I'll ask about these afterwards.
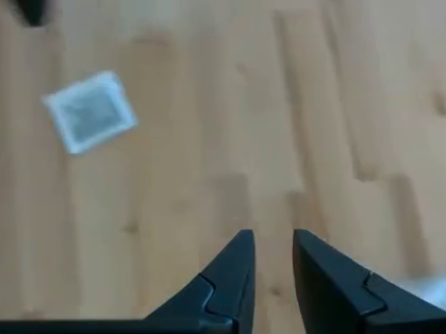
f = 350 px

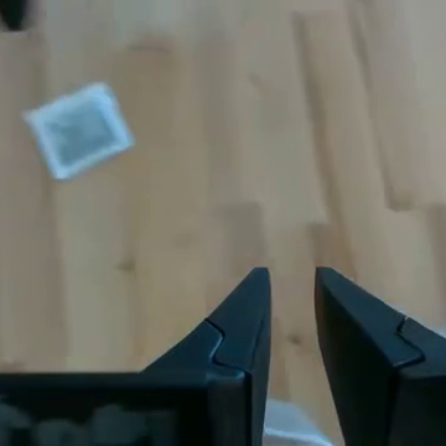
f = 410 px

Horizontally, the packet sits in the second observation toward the left.
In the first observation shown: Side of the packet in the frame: left.
